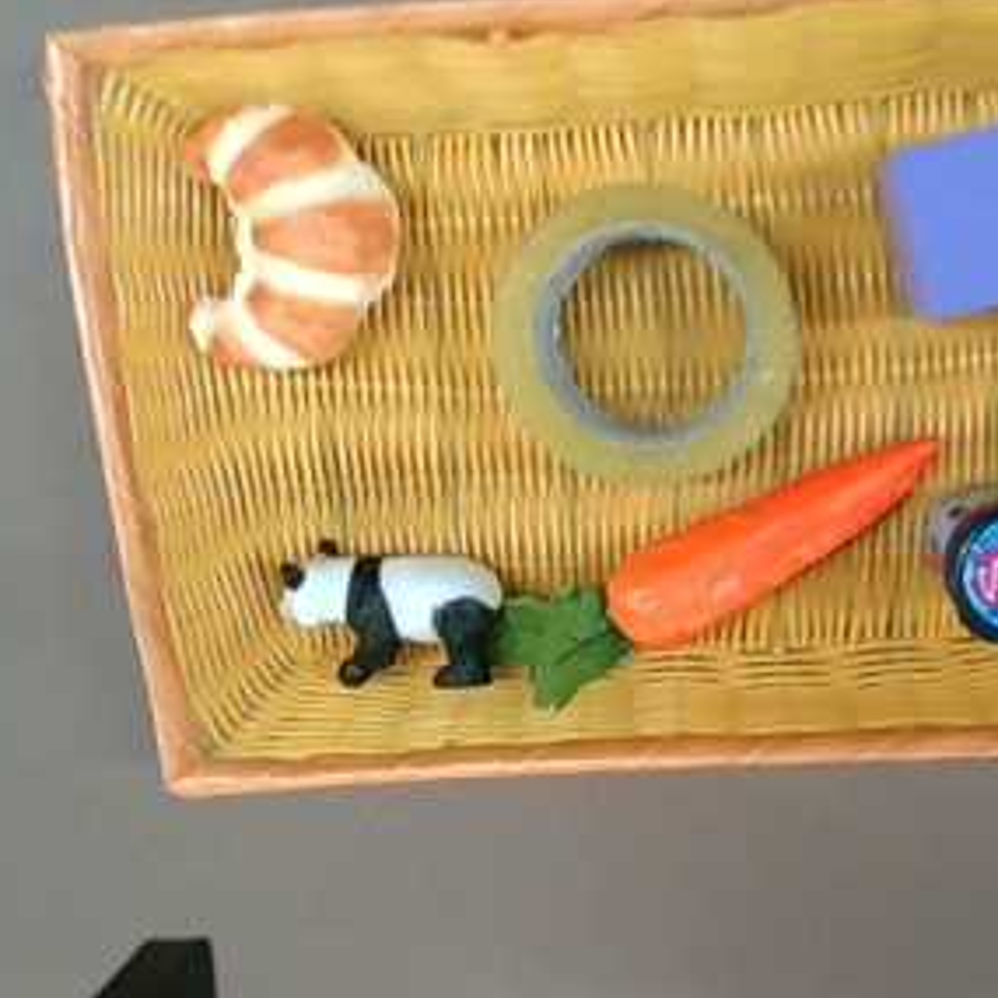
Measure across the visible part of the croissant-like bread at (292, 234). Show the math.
Physical size: about 9.4 cm
Edges: (287, 111), (298, 367)
Apparent size = sqrt((298 - 287)^2 + (367 - 111)^2) = 256 px
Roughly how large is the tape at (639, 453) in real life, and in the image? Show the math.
Physical size: about 11.0 cm
Edges: (495, 334), (796, 334)
Apparent size = 796 - 495 = 301 px
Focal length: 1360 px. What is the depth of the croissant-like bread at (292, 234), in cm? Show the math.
Depth = focal length * physical size / apparent size = 1360 * 9.4 / 256 = 49.9 cm
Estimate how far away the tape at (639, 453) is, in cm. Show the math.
Depth = focal length * physical size / apparent size = 1360 * 11.0 / 301 = 49.7 cm
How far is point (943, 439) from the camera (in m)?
0.544
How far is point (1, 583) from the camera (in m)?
0.570
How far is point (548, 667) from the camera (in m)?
0.527
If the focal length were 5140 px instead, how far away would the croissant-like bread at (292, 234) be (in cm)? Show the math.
Depth = focal length * physical size / apparent size = 5140 * 9.4 / 256 = 188.7 cm
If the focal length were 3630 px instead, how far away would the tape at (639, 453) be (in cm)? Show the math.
Depth = focal length * physical size / apparent size = 3630 * 11.0 / 301 = 132.7 cm
